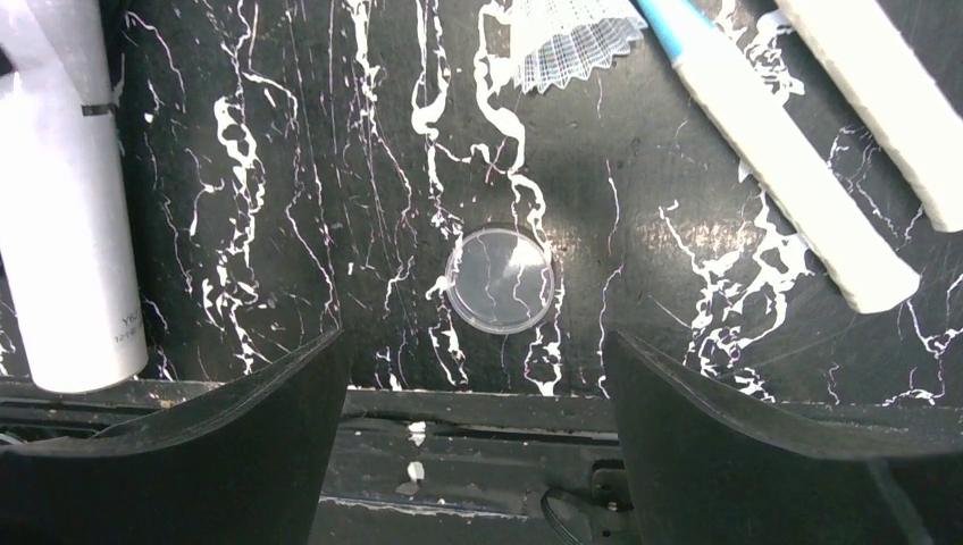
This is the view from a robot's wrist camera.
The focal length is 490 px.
1. From the camera's view, if the gripper moved a little leftward, would the space between it and the white shuttlecock near (563, 51) get smaller or larger?
larger
2. For someone standing across from the camera and looking straight back at it, is the long white tube near (65, 227) to the left or right of the white shuttlecock near (563, 51)?
right
3. Suppose the image is mirrored top-to-bottom; is the white shuttlecock near (563, 51) then positioned higher in it than the long white tube near (65, 227)?
no
4. If this image loads line by line from the bottom up, which of the long white tube near (65, 227) or the white shuttlecock near (563, 51) appears on screen first?
the long white tube
